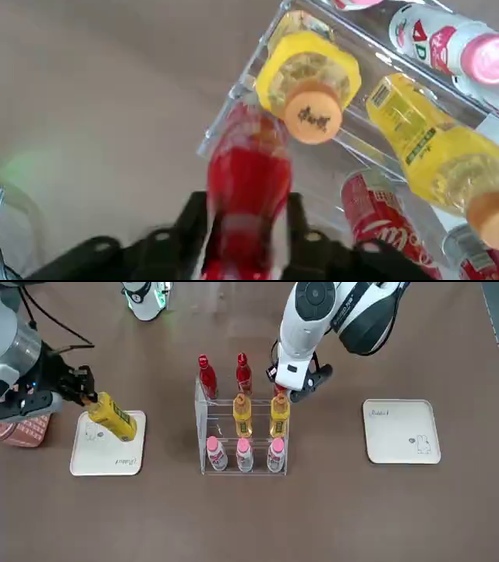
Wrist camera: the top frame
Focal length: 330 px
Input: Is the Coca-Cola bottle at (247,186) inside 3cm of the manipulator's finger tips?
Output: yes
